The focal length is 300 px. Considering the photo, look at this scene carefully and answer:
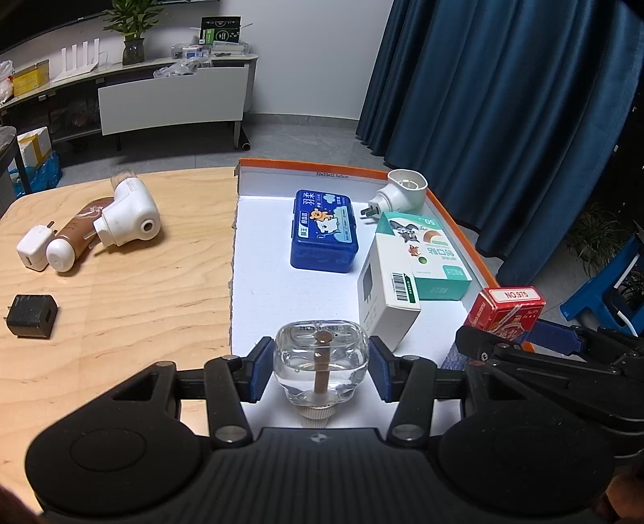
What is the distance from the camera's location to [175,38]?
993 mm

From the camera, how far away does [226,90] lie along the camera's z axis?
966 mm

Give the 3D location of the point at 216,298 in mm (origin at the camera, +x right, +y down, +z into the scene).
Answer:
(-86, 19, 237)

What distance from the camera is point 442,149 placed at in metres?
1.14

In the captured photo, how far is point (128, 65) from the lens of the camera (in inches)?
32.89

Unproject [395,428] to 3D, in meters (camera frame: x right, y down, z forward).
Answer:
(0.017, 0.036, 0.062)

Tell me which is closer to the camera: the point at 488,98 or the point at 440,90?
the point at 488,98

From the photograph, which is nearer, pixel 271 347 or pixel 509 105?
pixel 271 347

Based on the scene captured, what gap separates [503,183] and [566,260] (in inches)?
30.33

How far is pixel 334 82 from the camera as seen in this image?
1.47 m

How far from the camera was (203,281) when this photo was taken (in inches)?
9.70

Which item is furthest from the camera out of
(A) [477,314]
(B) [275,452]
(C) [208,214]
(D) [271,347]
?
(C) [208,214]

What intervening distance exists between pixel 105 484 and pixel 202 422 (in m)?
0.15

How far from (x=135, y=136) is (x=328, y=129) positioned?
111.8cm

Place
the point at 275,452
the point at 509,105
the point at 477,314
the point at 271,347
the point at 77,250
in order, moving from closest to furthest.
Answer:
the point at 275,452, the point at 271,347, the point at 477,314, the point at 77,250, the point at 509,105

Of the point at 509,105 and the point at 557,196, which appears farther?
the point at 509,105

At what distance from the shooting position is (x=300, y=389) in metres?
0.13

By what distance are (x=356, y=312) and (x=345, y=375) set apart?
0.411 ft

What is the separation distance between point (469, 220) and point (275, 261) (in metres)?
1.12

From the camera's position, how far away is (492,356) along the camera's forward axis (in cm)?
12.9

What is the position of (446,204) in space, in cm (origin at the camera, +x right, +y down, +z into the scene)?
(52.4, -29.7, 115.6)

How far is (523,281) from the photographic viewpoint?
83.6 centimetres

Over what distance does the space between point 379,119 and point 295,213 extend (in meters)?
1.42
